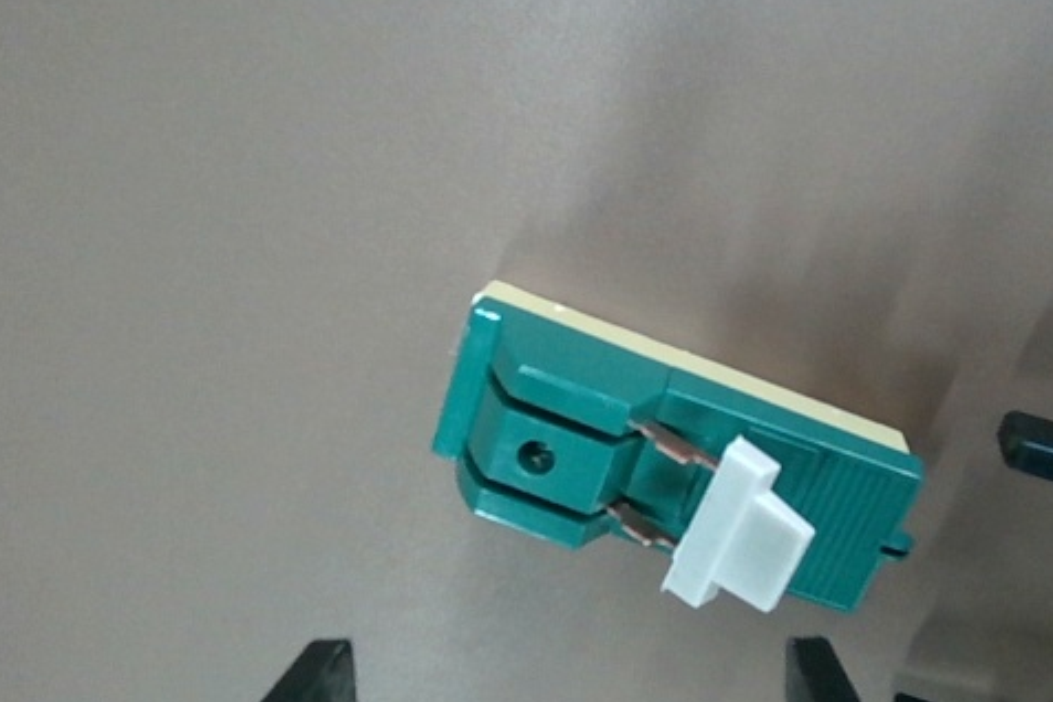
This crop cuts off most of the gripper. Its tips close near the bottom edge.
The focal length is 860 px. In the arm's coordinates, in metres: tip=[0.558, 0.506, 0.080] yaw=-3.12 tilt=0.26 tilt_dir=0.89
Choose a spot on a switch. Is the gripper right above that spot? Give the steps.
Switch: pixel (654, 475)
Going straight down, the gripper lands at: (615, 539)
Offset right in the image ≈ 0.009 m
Offset up in the image ≈ 0.018 m
Image right, in the arm's axes = (cos(yaw), sin(yaw)) = (cos(-3.12), sin(-3.12)) = (-1.000, -0.022)
Image up, in the arm's axes = (-sin(yaw), cos(yaw)) = (0.022, -1.000)
Move = offset right × image right + offset up × image up = 0.009 × (-1.000, -0.022) + 0.018 × (0.022, -1.000) = (-0.009, -0.018) m
New position = tip + move = (0.558, 0.506) + (-0.009, -0.018) = (0.549, 0.488) m
Length of the move = √((-0.009)² + (-0.018)²) = 0.02012 m
Lined up (within 0.02 m)? 0.02012 ≥ 0.02, so no
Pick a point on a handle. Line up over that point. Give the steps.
Handle: pixel (738, 530)
Going straight down, the gripper lands at: (615, 539)
Offset right in the image ≈ 0.030 m
Offset up in the image ≈ 0.015 m
Image right, in the arm's axes = (cos(yaw), sin(yaw)) = (cos(-3.12), sin(-3.12)) = (-1.000, -0.022)
Image up, in the arm's axes = (-sin(yaw), cos(yaw)) = (0.022, -1.000)
Move = offset right × image right + offset up × image up = 0.030 × (-1.000, -0.022) + 0.015 × (0.022, -1.000) = (-0.030, -0.016) m
New position = tip + move = (0.558, 0.506) + (-0.030, -0.016) = (0.528, 0.490) m
Length of the move = √((-0.030)² + (-0.016)²) = 0.034 m
Already lined up (within 0.02 m)? 0.034 ≥ 0.02, so no
